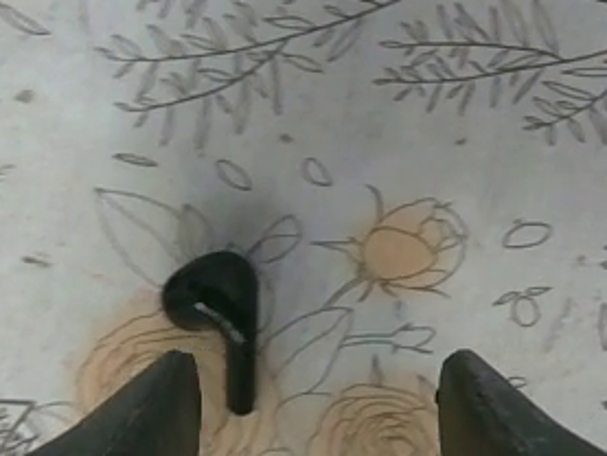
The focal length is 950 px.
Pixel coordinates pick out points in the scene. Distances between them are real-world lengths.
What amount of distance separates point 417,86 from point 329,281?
3.9 cm

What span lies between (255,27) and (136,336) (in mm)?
63

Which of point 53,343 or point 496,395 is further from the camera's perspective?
point 53,343

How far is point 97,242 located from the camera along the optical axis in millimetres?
183

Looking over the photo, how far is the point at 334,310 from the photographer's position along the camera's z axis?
17.8 cm

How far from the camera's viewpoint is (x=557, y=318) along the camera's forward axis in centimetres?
17.2

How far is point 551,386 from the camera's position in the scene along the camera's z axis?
6.85 inches

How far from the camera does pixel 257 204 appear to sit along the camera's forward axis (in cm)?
17.7

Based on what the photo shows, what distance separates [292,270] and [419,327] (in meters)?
0.026

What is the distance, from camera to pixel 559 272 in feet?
0.560

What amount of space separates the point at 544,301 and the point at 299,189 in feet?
0.162

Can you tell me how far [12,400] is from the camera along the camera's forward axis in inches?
7.50

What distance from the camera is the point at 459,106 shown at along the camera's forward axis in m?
0.169

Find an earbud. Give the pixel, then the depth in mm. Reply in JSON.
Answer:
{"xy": [218, 318], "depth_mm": 177}

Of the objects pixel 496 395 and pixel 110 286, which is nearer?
pixel 496 395

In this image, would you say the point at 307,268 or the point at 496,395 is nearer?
the point at 496,395

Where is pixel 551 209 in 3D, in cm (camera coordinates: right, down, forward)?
(4.4, -0.3, 16.9)

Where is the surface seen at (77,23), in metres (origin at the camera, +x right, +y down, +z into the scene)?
(-0.042, -0.038, 0.178)
